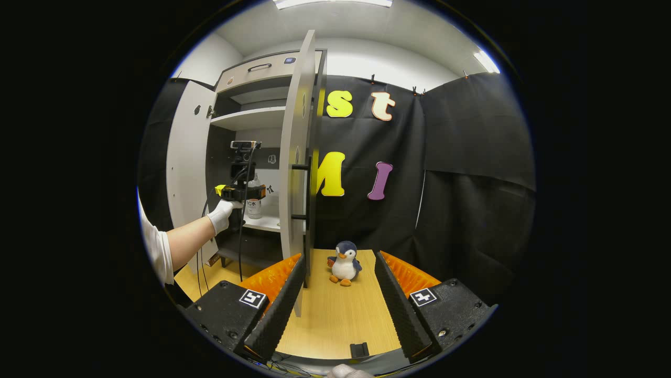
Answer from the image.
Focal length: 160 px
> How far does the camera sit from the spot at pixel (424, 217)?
1073 mm
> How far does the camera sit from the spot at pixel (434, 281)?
81 mm
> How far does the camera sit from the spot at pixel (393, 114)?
950 mm
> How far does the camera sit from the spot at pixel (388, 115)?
950 mm
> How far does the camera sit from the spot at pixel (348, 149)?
1001 mm
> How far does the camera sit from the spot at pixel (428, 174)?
1018 mm
